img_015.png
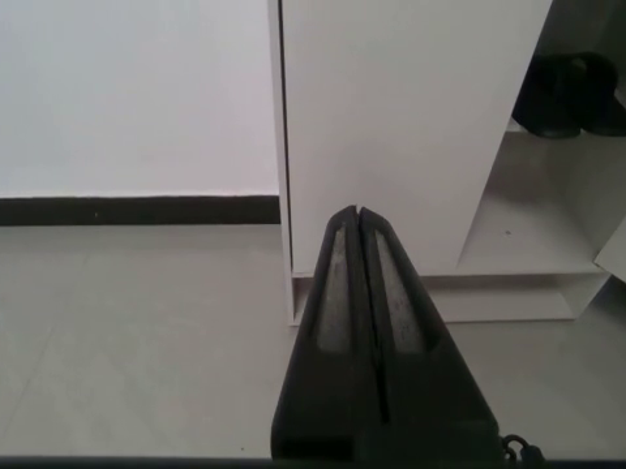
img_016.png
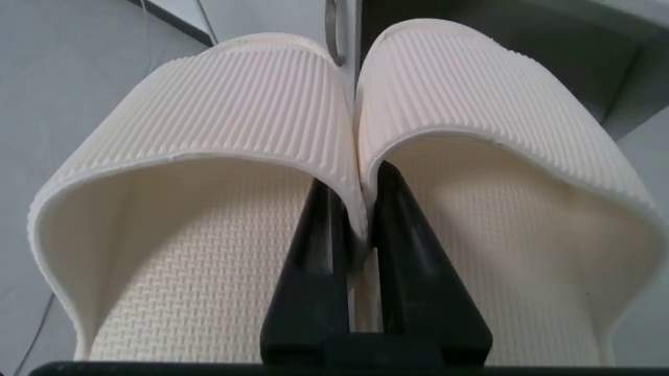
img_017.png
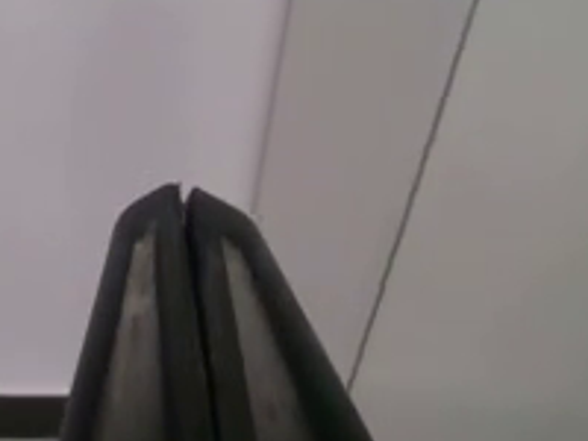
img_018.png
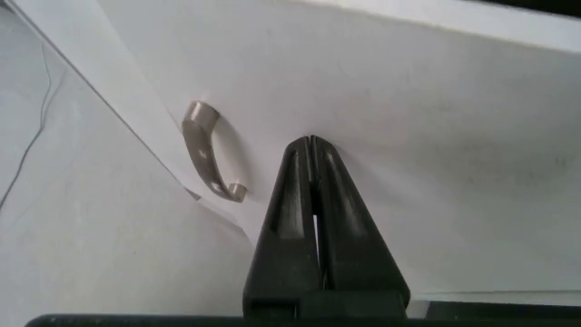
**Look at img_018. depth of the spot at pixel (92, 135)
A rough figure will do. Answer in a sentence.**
The distance from the camera to the spot at pixel (92, 135) is 96cm.

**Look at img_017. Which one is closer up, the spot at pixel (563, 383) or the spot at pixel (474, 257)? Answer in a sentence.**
Comparing how far the spot at pixel (563, 383) and the spot at pixel (474, 257) are from the camera, the nearer is the spot at pixel (474, 257).

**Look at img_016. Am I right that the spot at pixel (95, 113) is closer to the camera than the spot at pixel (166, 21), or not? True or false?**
false

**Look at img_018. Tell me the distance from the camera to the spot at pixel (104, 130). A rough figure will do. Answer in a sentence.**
Seen from the camera, the spot at pixel (104, 130) lies at a depth of 96cm.

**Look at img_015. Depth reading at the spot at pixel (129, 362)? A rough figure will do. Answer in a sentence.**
From the lens, the spot at pixel (129, 362) is about 68cm away.

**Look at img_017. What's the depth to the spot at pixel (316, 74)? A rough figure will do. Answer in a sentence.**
The distance from the camera to the spot at pixel (316, 74) is 64cm.

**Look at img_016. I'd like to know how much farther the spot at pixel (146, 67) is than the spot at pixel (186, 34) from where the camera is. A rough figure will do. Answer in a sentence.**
Relative to the spot at pixel (186, 34), the spot at pixel (146, 67) is further back by 24cm.

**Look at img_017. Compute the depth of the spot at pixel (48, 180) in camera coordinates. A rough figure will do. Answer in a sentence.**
The spot at pixel (48, 180) appears at a camera distance of 78cm.

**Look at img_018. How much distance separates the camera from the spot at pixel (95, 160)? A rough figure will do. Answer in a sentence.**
Along the camera's viewing axis, the spot at pixel (95, 160) is 92cm out.

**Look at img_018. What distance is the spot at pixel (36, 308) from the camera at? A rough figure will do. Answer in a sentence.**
Relative to the camera, the spot at pixel (36, 308) sits at a depth of 77cm.

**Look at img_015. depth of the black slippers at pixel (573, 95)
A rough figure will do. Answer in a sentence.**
As far as I can tell, the black slippers at pixel (573, 95) are 55cm from the camera.

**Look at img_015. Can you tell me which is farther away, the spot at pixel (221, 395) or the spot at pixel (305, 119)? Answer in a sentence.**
When the spot at pixel (221, 395) and the spot at pixel (305, 119) are compared by camera distance, the farther is the spot at pixel (221, 395).

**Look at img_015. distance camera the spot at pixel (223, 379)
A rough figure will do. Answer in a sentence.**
From the lens, the spot at pixel (223, 379) is about 66cm away.

